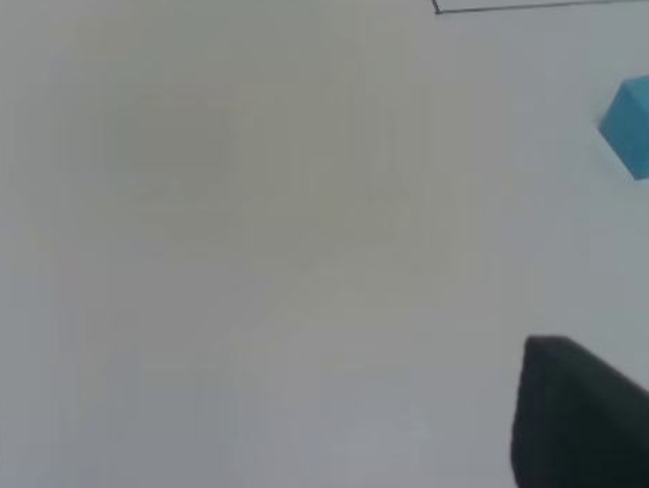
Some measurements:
the cyan cube left-right relation to gripper: right
remaining stroke from the jaw tips to the cyan cube (centimetres): 31.6
